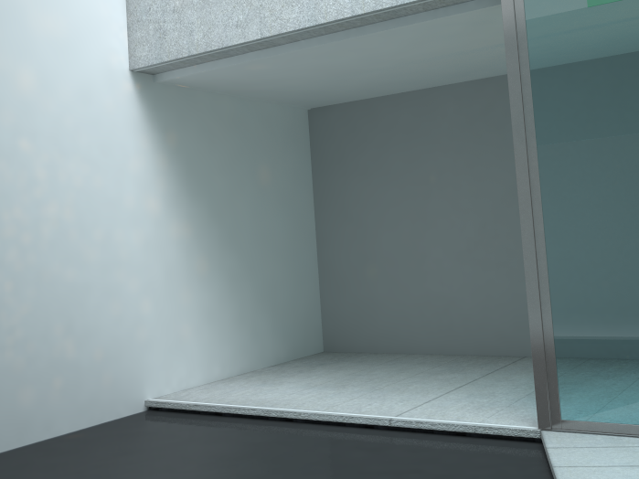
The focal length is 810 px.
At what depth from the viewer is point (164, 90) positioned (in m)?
5.28

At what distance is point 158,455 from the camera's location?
391cm

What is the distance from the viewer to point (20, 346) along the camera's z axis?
4.29 meters

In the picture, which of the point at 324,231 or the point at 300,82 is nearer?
the point at 300,82

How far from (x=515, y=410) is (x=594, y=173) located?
1293mm

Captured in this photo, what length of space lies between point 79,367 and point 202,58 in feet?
6.33

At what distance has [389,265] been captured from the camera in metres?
6.33

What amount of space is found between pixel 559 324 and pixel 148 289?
2.57 m

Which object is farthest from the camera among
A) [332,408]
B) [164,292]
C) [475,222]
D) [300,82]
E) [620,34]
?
[475,222]

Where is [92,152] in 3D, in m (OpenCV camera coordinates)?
(-1.34, -0.52, 4.75)

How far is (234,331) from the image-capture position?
5765mm

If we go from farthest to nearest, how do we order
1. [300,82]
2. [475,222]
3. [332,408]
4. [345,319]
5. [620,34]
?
[345,319], [475,222], [300,82], [332,408], [620,34]

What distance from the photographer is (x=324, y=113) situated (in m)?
6.61

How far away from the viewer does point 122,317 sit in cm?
490

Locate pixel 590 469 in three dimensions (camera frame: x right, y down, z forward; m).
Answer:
(0.99, 0.84, 3.06)

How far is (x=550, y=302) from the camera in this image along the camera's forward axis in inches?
144

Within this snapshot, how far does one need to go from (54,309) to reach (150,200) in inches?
38.6

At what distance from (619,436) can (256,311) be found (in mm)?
3042

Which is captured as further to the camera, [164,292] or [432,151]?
[432,151]

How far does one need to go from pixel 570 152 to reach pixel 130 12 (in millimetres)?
2907

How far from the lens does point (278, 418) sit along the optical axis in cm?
451

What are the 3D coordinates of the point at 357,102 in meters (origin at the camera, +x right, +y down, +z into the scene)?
(0.31, -1.10, 6.44)
